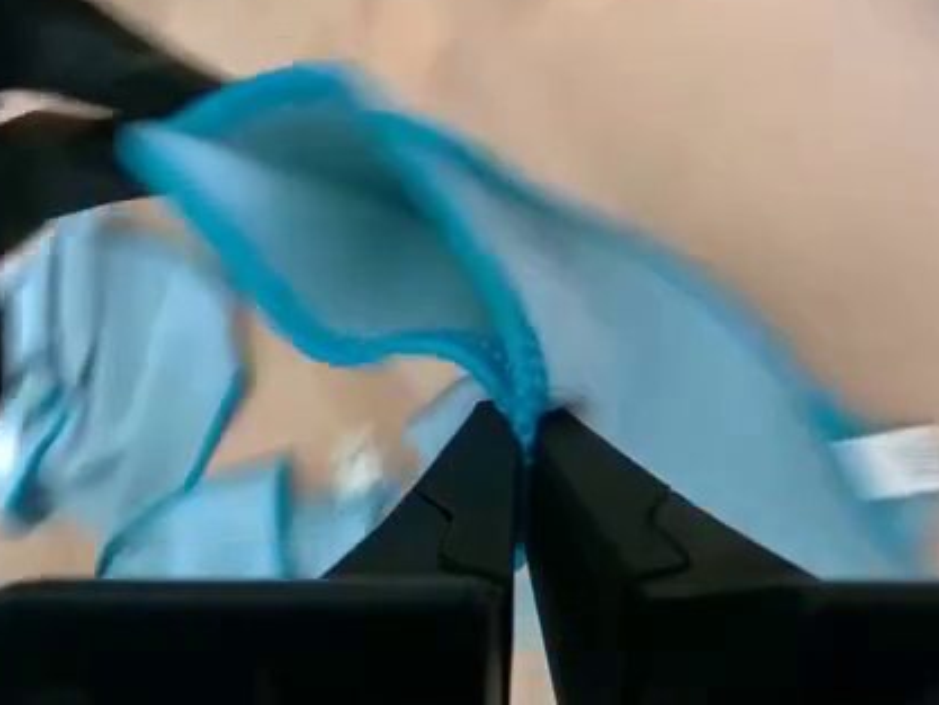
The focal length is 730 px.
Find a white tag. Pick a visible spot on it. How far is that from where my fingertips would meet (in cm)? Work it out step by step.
Where the fingertips would meet: pixel (509, 428), depth ≈ 10.9 cm
White tag: pixel (910, 460), depth ≈ 28.8 cm
Ahead = object depth - fingertip depth = 28.8 - 10.9 = 17.9 cm
Right of the fingertips ≈ 17.8 cm
Down from the fingertips ≈ 4.4 cm
Distance = sqrt(ahead^2 + right^2 + down^2) = sqrt(17.9^2 + 17.8^2 + 4.4^2) = 25.6 cm
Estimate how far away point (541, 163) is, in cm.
35.4
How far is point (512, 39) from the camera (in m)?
0.360
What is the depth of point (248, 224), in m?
0.132
